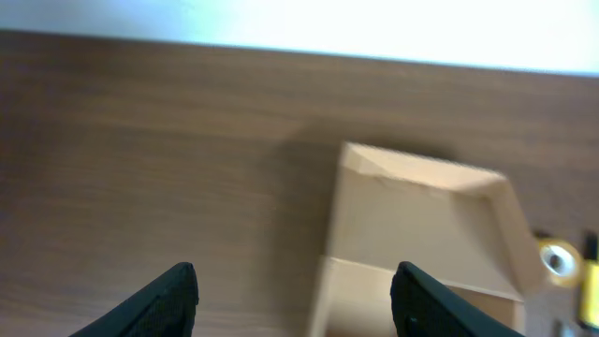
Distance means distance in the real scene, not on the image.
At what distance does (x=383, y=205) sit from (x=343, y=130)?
0.450 feet

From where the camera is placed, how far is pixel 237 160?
1.456ft

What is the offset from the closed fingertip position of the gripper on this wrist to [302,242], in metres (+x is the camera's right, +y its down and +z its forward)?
(0.003, 0.066, 0.318)

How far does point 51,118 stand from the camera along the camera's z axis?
47.0cm

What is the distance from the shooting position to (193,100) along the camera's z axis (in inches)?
18.47

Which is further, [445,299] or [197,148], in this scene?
[197,148]

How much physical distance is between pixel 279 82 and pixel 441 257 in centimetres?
32.9

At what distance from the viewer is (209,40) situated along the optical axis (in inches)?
18.99

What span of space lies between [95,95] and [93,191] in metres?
0.16

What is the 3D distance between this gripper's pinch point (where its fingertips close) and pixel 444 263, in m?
0.28

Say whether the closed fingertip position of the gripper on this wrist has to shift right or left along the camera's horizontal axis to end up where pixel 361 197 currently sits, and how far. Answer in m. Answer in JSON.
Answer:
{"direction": "right", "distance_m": 0.074}

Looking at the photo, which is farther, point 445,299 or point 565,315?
point 565,315

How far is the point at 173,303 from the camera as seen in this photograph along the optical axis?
0.08 metres

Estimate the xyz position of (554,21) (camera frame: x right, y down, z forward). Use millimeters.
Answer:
(311, -182, 369)

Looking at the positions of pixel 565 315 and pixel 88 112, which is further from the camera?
pixel 88 112

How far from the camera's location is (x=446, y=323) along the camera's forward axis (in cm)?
6.3

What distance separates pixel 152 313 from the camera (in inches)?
2.64

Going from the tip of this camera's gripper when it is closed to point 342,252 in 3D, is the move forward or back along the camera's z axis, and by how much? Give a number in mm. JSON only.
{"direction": "forward", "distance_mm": 218}

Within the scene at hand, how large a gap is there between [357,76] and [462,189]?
0.22 m

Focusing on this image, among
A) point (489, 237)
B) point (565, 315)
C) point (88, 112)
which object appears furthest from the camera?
point (88, 112)

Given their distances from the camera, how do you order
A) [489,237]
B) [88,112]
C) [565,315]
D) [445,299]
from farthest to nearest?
[88,112], [565,315], [489,237], [445,299]

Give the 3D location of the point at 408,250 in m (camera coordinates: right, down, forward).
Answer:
(0.115, 0.087, 0.324)

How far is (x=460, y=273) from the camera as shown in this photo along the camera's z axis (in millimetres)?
309

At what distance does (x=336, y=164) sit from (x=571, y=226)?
0.33 meters

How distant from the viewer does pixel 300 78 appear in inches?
18.60

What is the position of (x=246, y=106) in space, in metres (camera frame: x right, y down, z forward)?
(-0.083, -0.096, 0.464)

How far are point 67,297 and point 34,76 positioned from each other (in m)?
0.35
